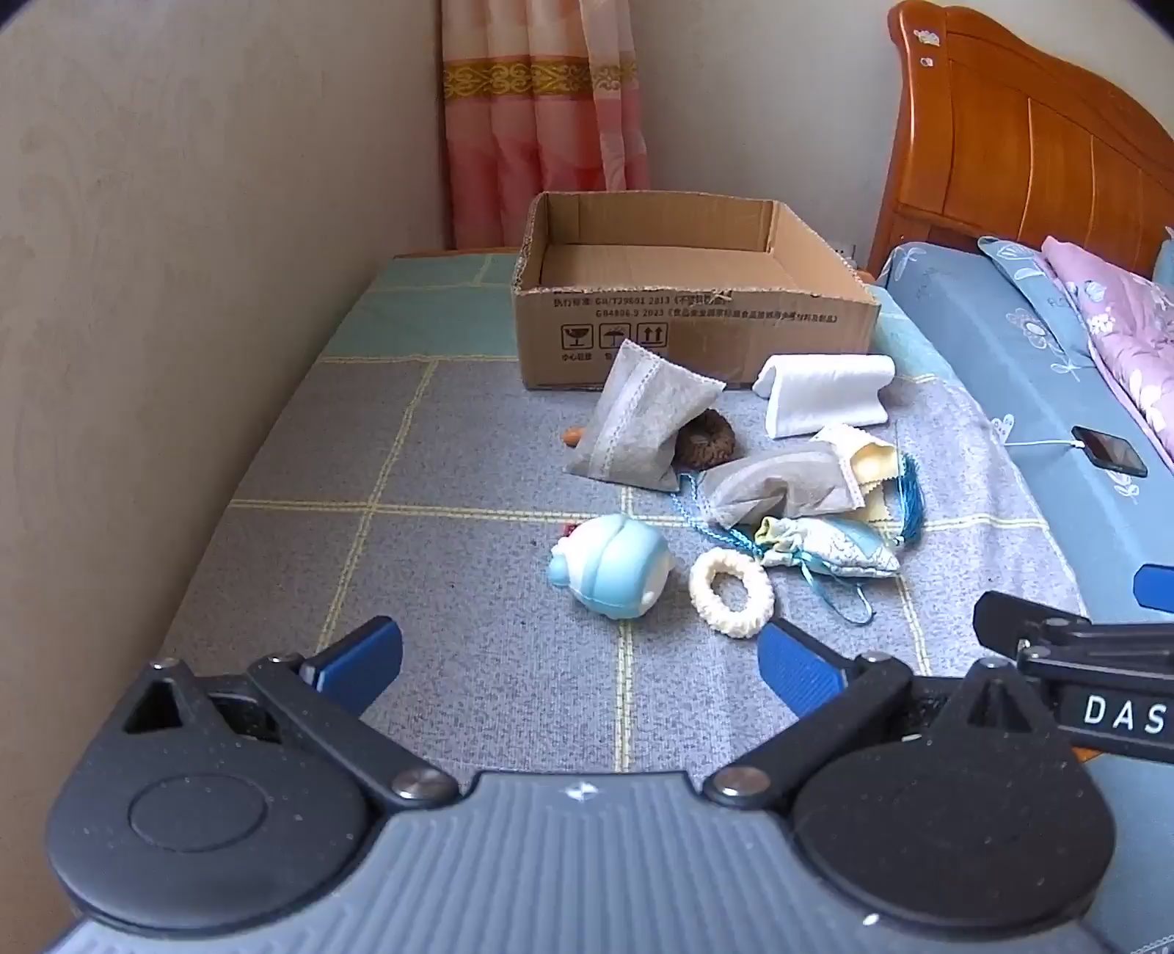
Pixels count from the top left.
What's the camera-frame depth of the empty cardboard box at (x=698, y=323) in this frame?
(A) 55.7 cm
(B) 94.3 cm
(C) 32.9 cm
(C) 32.9 cm
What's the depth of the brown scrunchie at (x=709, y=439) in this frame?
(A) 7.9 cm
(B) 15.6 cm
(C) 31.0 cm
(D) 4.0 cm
(C) 31.0 cm
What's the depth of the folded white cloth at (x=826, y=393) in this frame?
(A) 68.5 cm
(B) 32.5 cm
(B) 32.5 cm
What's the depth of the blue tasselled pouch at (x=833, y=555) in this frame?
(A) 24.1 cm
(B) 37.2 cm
(A) 24.1 cm
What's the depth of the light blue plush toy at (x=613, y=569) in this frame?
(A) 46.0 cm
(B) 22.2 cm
(B) 22.2 cm
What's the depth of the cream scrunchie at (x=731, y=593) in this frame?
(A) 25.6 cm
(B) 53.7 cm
(A) 25.6 cm
